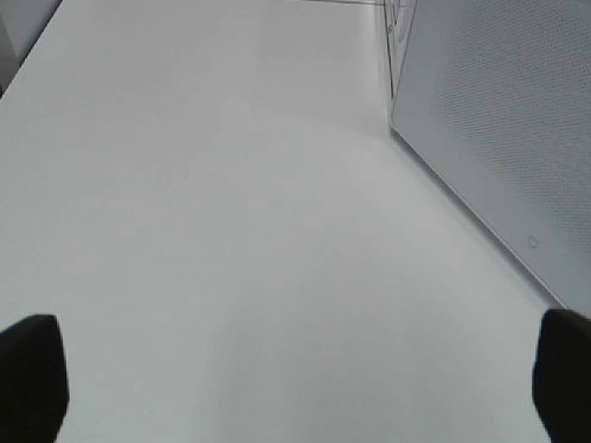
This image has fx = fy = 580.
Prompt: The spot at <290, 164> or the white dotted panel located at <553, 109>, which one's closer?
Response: white dotted panel located at <553, 109>

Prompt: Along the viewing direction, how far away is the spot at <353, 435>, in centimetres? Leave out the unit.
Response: 33.4

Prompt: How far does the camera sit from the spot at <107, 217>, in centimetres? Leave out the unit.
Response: 43.3

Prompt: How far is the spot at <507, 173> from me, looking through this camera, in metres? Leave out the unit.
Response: 0.400

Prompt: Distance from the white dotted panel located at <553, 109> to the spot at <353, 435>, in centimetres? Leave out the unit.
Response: 22.1

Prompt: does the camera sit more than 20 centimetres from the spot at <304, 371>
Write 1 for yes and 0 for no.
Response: 1

